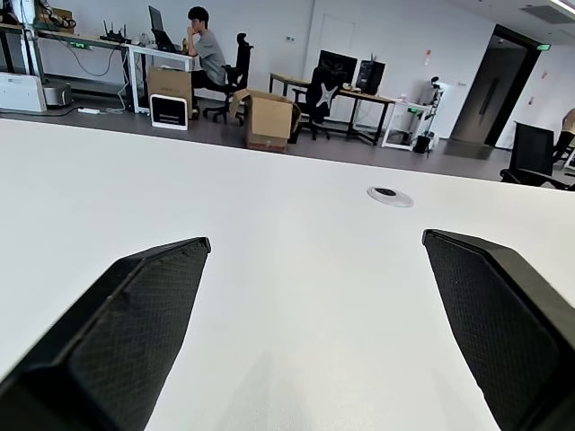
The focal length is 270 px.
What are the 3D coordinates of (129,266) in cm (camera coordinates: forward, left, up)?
(6.5, 4.0, -0.9)

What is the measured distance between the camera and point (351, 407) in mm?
157

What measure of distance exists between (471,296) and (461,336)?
0.013 metres

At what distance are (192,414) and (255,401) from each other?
32 mm

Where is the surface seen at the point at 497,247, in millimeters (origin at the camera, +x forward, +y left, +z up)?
(71, -51, -4)

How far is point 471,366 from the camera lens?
2.82 inches

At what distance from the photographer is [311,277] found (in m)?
0.250

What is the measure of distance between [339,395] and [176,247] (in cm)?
13.7

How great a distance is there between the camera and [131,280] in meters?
0.062

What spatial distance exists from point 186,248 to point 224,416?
0.103 metres

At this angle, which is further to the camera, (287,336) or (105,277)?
(287,336)

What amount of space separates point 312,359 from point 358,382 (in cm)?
3.1

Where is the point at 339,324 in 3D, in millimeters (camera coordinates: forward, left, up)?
(207, -31, -72)

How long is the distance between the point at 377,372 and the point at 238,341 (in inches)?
3.69

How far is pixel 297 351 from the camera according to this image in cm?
18.1

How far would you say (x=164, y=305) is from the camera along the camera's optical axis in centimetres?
7.3

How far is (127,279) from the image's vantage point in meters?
0.061

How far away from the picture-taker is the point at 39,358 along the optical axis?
45 millimetres

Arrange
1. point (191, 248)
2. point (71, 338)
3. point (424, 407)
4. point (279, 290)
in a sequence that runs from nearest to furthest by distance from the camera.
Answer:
point (71, 338)
point (191, 248)
point (424, 407)
point (279, 290)

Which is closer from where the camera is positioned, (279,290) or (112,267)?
(112,267)

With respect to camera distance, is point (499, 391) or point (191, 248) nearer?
point (499, 391)

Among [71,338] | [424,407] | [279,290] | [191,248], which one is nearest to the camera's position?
[71,338]

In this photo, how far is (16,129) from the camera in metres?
0.428
